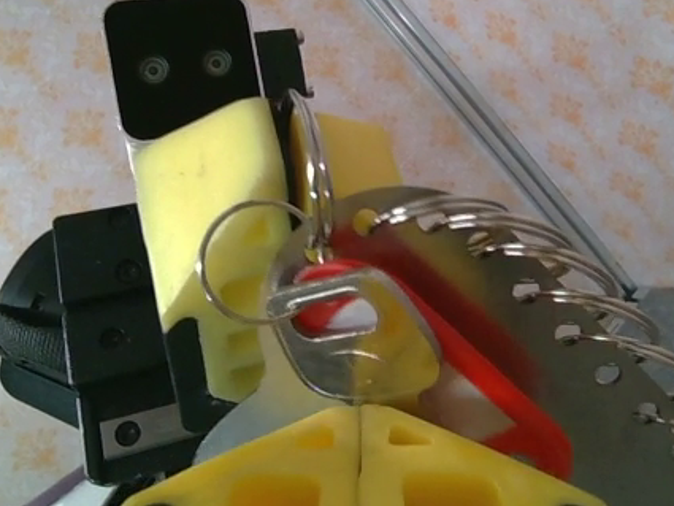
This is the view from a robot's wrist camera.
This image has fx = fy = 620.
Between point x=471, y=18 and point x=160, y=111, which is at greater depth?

point x=471, y=18

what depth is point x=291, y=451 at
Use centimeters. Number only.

7.8

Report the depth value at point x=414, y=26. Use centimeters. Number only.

81.3

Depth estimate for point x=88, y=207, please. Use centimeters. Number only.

74.5

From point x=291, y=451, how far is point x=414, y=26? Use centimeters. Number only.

81.3

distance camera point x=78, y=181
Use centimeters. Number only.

74.2

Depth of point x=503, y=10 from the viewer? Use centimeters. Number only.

66.9

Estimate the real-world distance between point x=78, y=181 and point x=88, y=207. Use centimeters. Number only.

3.2

